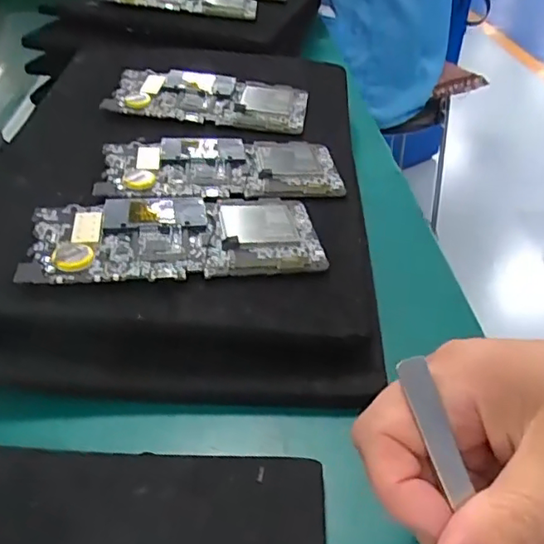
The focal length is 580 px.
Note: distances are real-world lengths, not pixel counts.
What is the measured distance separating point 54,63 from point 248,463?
44.2 cm

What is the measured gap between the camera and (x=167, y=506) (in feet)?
0.736

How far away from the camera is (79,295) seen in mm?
275

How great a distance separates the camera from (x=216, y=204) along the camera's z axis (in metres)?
0.341

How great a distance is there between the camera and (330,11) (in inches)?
37.74

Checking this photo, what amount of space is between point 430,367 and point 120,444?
0.152 metres

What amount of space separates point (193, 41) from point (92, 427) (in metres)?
0.368

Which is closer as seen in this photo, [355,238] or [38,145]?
[355,238]

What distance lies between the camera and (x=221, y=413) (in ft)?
0.891

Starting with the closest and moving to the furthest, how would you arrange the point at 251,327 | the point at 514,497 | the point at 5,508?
the point at 514,497 < the point at 5,508 < the point at 251,327

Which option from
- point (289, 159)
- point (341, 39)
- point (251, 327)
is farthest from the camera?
point (341, 39)

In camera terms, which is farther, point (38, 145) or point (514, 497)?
point (38, 145)

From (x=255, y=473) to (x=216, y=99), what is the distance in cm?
30.8

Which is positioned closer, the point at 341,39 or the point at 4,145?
the point at 4,145

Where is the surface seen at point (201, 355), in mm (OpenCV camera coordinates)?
(-33, 39, 271)

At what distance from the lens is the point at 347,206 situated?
360 millimetres

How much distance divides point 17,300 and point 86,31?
0.339 metres

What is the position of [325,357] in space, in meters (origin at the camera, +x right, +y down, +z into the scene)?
(0.025, 0.040, 0.270)

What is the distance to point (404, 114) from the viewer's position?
43.57 inches

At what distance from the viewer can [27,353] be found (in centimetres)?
26.9

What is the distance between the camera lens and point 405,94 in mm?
1094

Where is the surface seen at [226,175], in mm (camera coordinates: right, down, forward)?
(-29, -62, 372)

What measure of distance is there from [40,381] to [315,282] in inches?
5.56
